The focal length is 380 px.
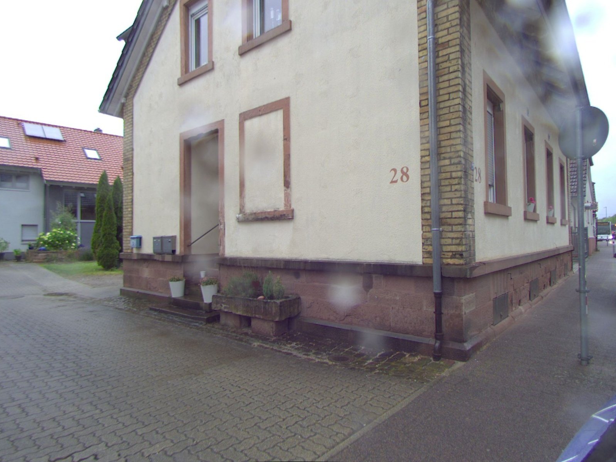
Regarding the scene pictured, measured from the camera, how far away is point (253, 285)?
6.67 metres

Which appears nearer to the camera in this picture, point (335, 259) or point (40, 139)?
point (335, 259)

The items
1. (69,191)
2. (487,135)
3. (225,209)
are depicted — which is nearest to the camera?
(487,135)

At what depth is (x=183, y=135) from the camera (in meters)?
8.68

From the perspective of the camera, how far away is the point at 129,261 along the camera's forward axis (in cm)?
1034

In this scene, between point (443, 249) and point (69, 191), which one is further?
point (69, 191)

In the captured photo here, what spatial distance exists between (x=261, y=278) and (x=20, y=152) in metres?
26.1

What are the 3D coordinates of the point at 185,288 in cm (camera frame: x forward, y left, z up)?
(854, 276, -126)

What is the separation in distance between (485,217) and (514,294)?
1927mm

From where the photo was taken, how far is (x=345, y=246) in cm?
586

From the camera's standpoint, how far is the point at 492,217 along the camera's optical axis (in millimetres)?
5849

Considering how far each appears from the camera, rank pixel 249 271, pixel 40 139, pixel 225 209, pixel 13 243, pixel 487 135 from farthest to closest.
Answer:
pixel 40 139 > pixel 13 243 > pixel 225 209 > pixel 249 271 > pixel 487 135

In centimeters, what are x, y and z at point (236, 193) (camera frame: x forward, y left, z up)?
(748, 140, 71)

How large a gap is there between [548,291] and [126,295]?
10421 mm

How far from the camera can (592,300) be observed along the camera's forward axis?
8.33 m

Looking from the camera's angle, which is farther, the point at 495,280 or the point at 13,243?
the point at 13,243

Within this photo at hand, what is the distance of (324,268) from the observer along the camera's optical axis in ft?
19.7

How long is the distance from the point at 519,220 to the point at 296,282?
4.27 m

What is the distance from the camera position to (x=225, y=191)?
7.74m

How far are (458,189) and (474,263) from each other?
0.90 meters

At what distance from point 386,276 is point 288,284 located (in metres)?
1.86

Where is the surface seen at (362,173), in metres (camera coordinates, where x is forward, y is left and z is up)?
(5.70, -0.81, 0.82)

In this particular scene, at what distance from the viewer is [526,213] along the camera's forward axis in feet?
25.0
